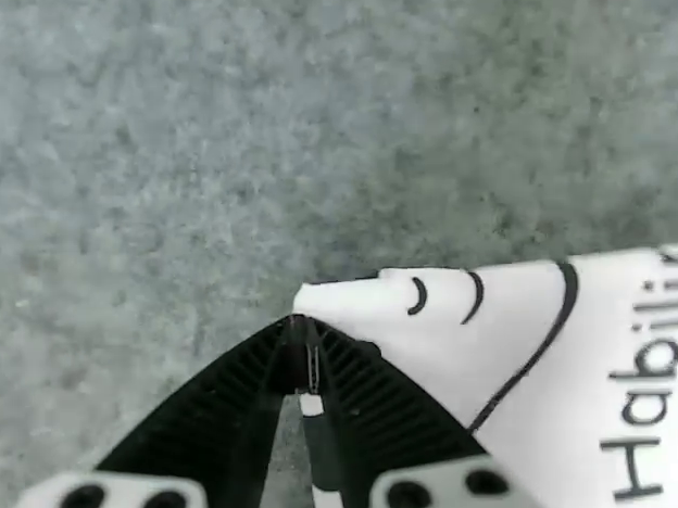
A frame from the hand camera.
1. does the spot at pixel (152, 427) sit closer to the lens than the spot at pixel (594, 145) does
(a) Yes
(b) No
a
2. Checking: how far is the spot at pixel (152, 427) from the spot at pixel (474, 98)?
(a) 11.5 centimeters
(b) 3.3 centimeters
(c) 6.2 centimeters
a
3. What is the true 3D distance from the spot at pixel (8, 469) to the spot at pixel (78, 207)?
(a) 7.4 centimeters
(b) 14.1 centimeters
a
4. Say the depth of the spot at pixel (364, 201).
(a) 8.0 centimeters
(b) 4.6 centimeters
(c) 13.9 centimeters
c
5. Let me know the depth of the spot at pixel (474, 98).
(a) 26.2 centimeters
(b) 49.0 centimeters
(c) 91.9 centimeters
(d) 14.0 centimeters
d
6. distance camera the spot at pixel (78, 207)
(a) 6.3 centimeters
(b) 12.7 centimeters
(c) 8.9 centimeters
b
